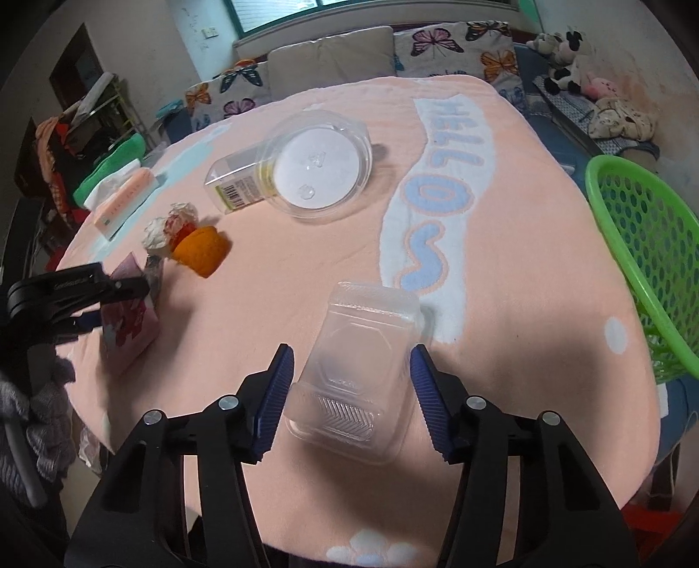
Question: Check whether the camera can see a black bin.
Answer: No.

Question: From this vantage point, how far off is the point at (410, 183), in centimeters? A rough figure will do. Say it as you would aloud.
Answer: Twenty-two centimetres.

